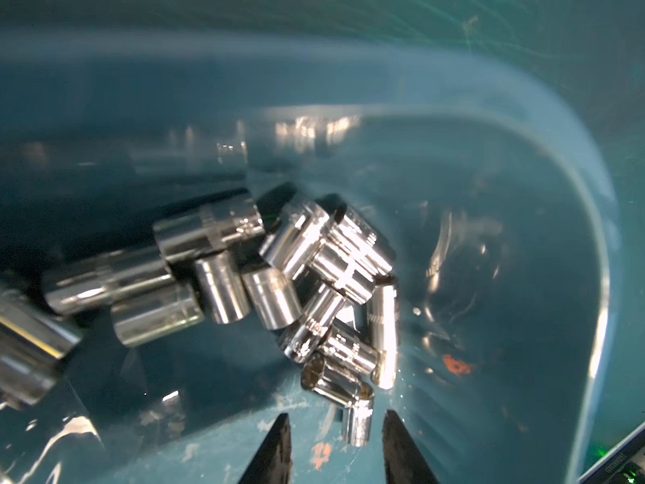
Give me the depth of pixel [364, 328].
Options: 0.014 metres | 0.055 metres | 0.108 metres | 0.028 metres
0.108 metres
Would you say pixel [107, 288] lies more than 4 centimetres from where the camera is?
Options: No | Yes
Yes
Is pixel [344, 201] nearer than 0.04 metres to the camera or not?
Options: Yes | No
No
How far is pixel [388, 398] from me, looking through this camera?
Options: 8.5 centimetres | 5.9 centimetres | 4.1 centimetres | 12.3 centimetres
12.3 centimetres
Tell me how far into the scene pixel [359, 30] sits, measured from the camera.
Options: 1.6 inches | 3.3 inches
3.3 inches
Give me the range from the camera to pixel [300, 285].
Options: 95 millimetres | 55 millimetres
95 millimetres
